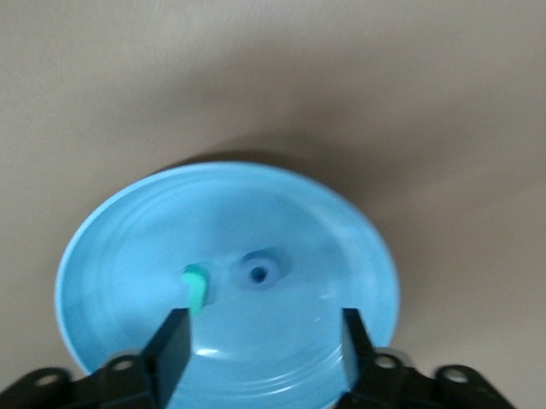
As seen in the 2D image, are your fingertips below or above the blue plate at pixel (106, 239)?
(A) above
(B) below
(B) below
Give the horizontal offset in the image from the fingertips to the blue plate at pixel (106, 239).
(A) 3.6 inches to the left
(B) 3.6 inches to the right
(A) 3.6 inches to the left
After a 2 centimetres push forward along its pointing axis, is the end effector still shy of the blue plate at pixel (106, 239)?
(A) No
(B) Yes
(B) Yes
